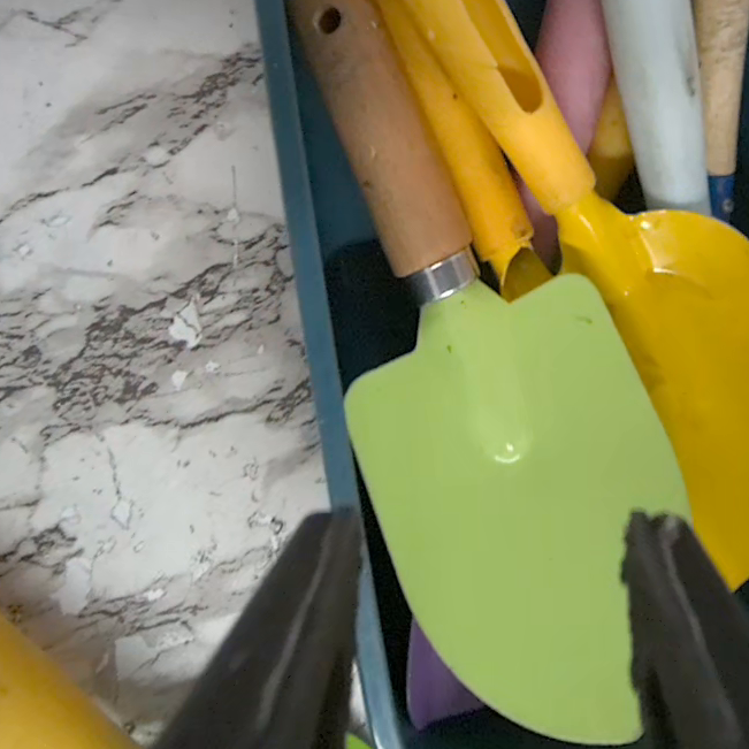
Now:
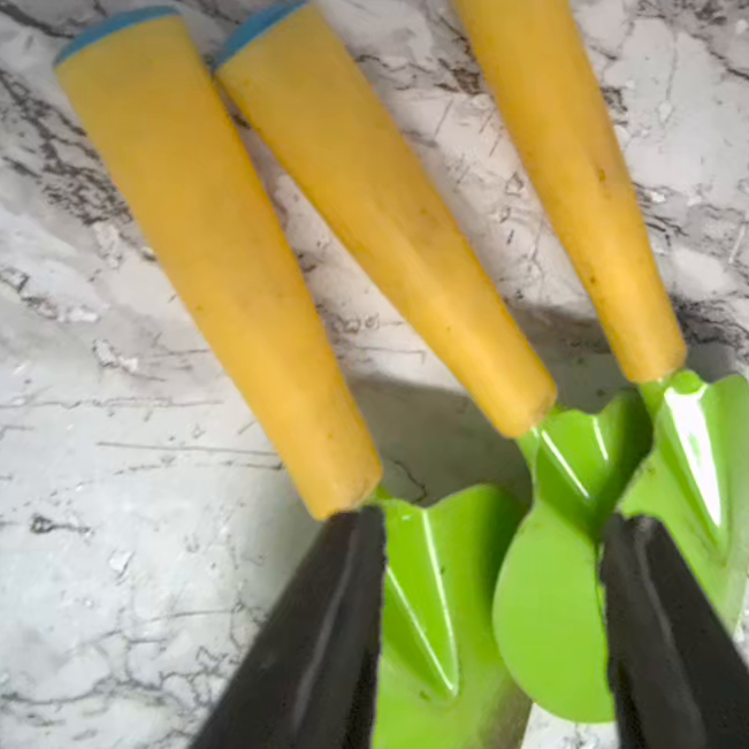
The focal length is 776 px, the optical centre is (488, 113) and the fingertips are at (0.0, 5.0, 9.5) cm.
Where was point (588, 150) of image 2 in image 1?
out of view
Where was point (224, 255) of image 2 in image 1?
out of view
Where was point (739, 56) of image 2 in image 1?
[189, 408]
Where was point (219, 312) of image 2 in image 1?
out of view
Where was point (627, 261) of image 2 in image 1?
out of view
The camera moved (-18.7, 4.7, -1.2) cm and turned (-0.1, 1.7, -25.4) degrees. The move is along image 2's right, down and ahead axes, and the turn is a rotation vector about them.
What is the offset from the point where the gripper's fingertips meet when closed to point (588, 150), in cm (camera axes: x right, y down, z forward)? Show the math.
In image 1: out of view, so can't triangulate
Depth by eye ≈ 17.6 cm
Right of the camera = (x − centre x) × depth / focal length = (588 − 488) × 17.6 / 776 = 2.3 cm
Down from the camera = (y − centre y) × depth / focal length = (150 − 113) × 17.6 / 776 = 0.8 cm
Offset = (right, down, depth) − fingertips = (2.3, 0.8, 17.6) − (0.0, 5.0, 9.5) = (2.3, -4.2, 8.1) cm
If I closed now, would that point be between the fingertips? no
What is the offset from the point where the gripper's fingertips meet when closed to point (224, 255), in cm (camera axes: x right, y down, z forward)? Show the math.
In image 1: out of view, so can't triangulate
Depth by eye ≈ 14.8 cm
Right of the camera ≈ -5.0 cm
Down from the camera ≈ 2.5 cm
Offset = (right, down, depth) − fingertips = (-5.0, 2.5, 14.8) − (0.0, 5.0, 9.5) = (-5.0, -2.5, 5.3) cm
If I closed now, would that point be between the fingertips? no
